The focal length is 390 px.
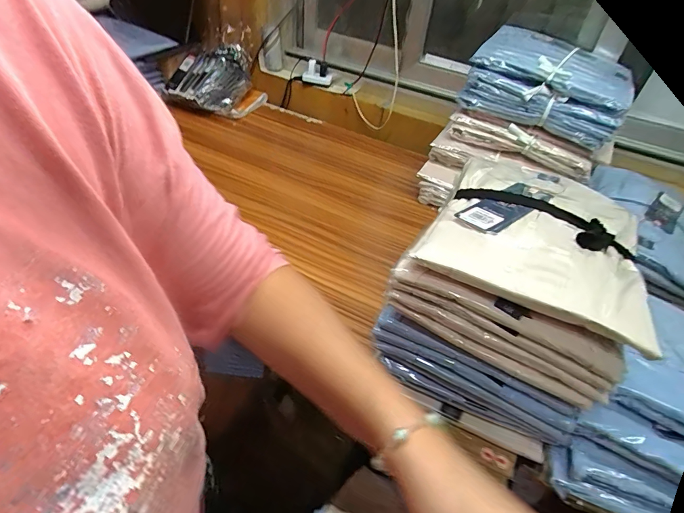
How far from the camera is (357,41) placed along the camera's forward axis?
98.0 cm

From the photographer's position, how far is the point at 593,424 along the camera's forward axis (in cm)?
38.4

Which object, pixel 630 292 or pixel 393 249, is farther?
pixel 393 249

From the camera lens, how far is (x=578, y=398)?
1.176 feet

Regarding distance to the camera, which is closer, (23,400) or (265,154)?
(23,400)

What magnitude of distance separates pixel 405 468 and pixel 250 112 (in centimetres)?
102.2

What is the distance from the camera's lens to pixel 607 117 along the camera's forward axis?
62.8 centimetres

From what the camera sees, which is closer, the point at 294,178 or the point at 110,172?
the point at 110,172

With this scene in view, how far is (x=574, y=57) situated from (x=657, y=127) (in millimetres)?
233

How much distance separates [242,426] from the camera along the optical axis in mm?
1336

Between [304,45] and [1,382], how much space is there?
1.079 m

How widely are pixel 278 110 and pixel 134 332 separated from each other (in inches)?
38.22

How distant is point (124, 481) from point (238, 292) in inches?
5.80

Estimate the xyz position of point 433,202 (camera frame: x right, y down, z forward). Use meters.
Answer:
(0.180, -0.106, 0.778)

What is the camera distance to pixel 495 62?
0.689 meters

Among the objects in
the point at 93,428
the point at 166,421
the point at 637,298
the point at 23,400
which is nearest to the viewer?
the point at 23,400

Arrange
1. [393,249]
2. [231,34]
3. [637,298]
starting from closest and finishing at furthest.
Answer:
[637,298], [393,249], [231,34]

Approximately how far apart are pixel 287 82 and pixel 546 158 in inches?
26.37

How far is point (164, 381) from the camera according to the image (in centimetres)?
20.0

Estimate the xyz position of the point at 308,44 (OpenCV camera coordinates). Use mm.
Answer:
(-88, -555, 1030)

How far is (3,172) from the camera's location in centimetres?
14.3

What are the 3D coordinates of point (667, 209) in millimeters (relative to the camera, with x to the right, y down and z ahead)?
(557, -81, 675)

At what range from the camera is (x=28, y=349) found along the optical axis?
14.6 cm
